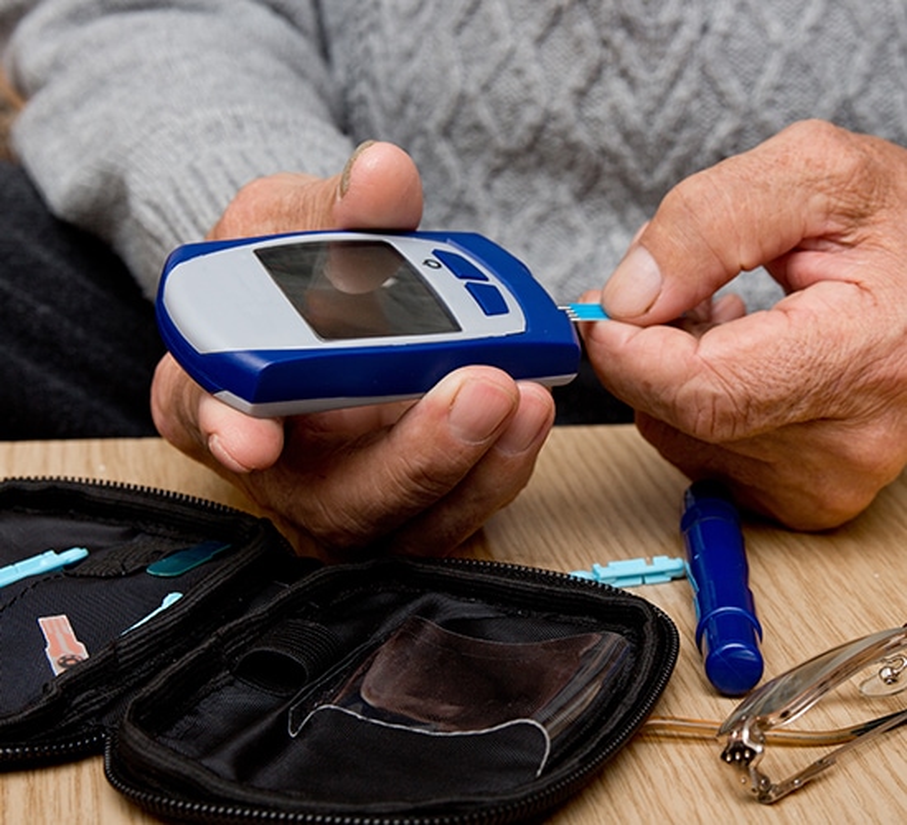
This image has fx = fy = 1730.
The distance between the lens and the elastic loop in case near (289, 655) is 38.0 cm.
